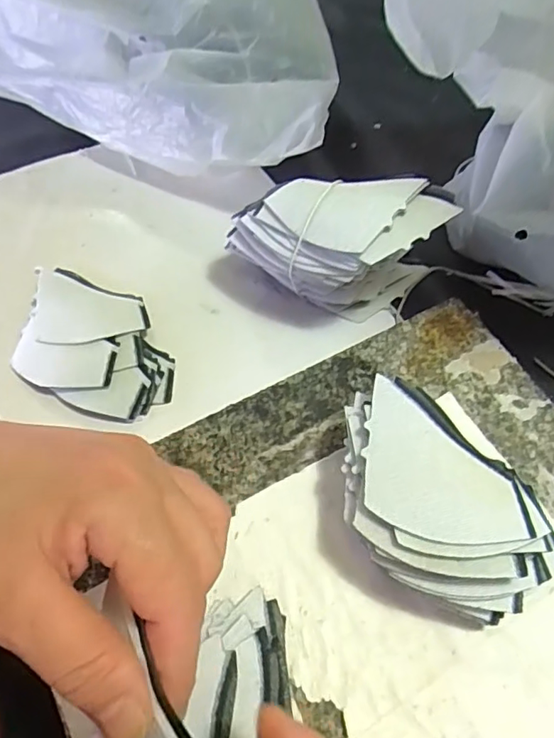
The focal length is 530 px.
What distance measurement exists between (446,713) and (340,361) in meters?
0.186

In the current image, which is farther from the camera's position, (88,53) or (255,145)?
(88,53)

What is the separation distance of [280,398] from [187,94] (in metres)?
0.240

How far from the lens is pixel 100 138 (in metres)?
0.440

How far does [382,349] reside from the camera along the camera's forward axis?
32.9 cm

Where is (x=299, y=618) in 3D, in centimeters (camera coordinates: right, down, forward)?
(1.1, 12.0, 25.2)

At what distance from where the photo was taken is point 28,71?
46.9cm

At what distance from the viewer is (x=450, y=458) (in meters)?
0.240

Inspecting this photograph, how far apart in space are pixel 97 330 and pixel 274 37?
0.849 feet

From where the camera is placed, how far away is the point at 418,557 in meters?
0.224

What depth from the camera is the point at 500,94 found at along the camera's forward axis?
31.6cm

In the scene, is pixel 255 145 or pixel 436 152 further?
pixel 436 152

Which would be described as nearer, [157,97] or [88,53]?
[157,97]

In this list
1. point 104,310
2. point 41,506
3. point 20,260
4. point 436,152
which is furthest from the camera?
point 436,152

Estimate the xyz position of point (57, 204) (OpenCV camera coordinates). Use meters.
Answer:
(-0.178, -0.133, 0.439)

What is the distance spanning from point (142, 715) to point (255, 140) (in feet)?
1.144

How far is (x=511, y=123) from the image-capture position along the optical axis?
1.001 ft

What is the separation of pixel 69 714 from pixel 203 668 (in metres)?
0.063

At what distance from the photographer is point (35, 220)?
0.434 meters

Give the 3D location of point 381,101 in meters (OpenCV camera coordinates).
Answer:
(0.096, -0.247, 0.495)

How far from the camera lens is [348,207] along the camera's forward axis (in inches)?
12.65

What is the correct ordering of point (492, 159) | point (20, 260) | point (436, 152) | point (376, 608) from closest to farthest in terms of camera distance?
point (376, 608) < point (492, 159) < point (20, 260) < point (436, 152)

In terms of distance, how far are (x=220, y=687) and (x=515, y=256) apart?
0.908ft
